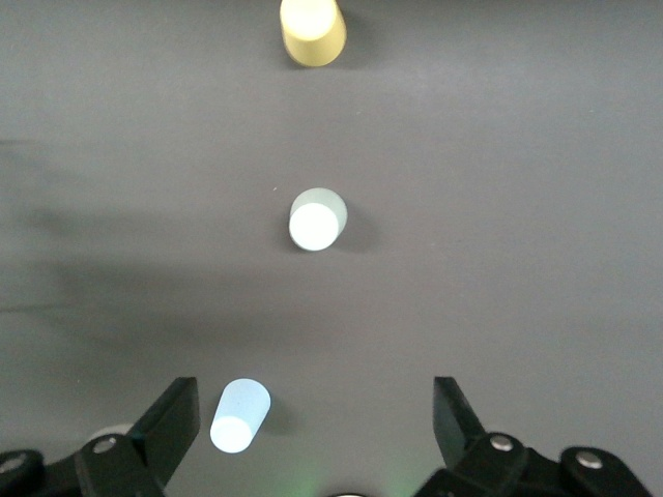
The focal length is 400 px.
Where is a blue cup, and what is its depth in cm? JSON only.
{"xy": [238, 414], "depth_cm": 54.2}
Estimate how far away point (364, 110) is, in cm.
51.4
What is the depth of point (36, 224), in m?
0.564
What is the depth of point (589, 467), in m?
0.092
